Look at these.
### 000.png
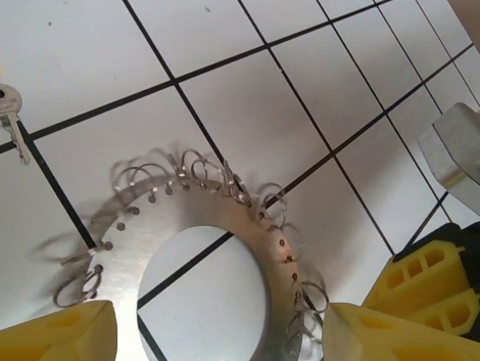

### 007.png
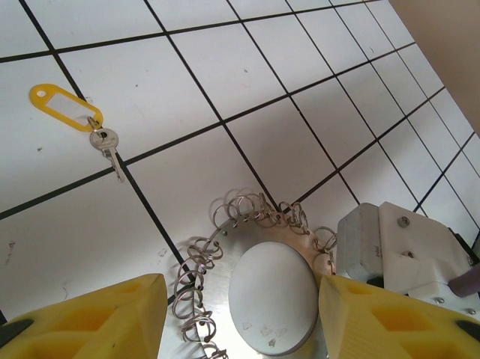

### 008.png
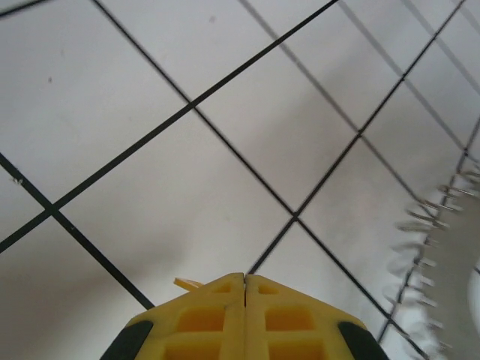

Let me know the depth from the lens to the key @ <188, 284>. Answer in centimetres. 16.1 centimeters.
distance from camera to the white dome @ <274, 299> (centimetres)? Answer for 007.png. 23.9 centimeters.
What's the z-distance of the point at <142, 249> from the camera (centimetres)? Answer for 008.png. 15.7 centimeters.
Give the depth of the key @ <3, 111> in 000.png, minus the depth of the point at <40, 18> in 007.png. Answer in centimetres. -3.4 centimeters.
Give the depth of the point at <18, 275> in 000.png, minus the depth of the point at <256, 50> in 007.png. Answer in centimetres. -15.4 centimeters.
